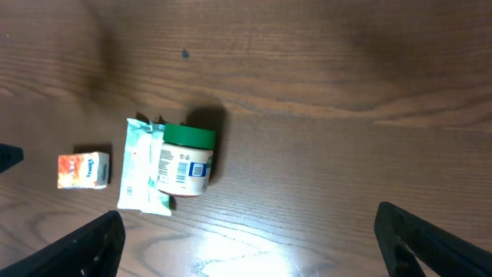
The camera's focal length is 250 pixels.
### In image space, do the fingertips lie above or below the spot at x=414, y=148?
below

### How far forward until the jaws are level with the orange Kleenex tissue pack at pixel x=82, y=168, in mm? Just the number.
235

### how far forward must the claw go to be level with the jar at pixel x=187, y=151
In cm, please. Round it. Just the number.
19

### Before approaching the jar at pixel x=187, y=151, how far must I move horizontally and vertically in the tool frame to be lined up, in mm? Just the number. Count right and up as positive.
[-67, -65]

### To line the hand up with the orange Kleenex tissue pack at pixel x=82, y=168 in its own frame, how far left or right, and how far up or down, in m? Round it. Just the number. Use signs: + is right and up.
[-0.24, -0.12]

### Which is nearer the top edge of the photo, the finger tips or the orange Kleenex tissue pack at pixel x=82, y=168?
the orange Kleenex tissue pack at pixel x=82, y=168

